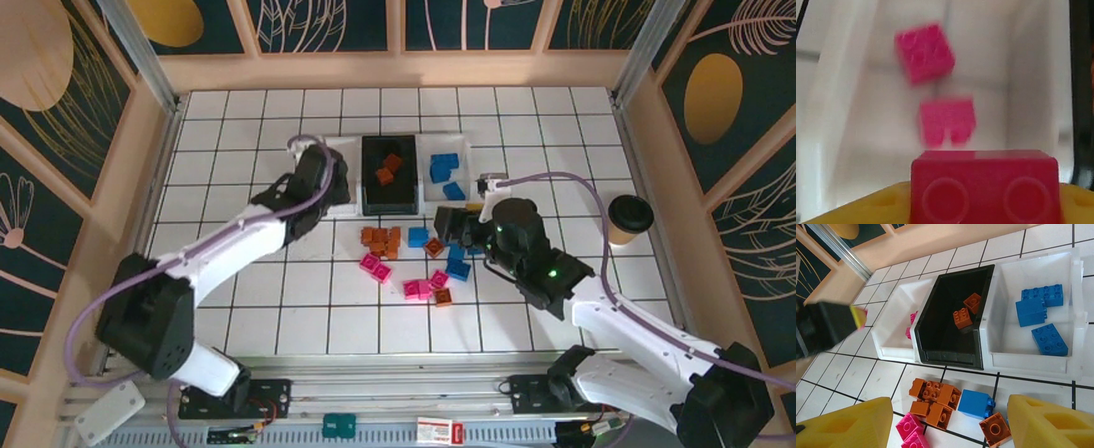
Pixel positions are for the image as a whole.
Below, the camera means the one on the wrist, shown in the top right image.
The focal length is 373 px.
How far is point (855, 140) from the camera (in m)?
0.229
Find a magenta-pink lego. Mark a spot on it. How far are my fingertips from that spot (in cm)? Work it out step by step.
Where the fingertips would meet: pixel (977, 203), depth ~ 9.4 cm
Magenta-pink lego: pixel (985, 217), depth ~ 7.6 cm
Ahead = object depth - fingertip depth = 7.6 - 9.4 = -1.8 cm
Right of the fingertips ~ 0.1 cm
Down from the fingertips ~ -0.4 cm
Straight-line distance = sqrt(ahead**2 + right**2 + down**2) = sqrt((-1.8)**2 + 0.1**2 + (-0.4)**2) = 1.8 cm
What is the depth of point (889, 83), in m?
0.248
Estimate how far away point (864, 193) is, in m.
0.219
